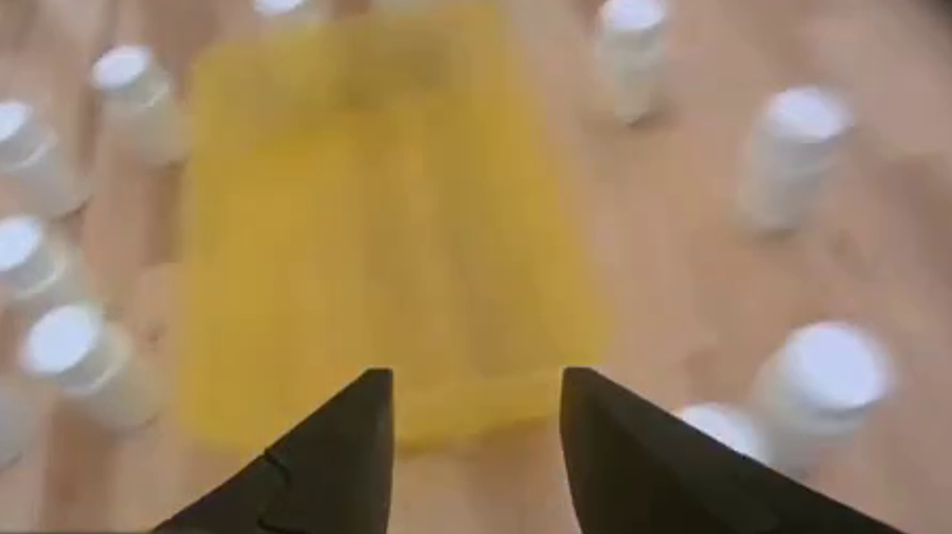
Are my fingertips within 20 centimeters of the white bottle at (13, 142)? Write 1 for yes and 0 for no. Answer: 0
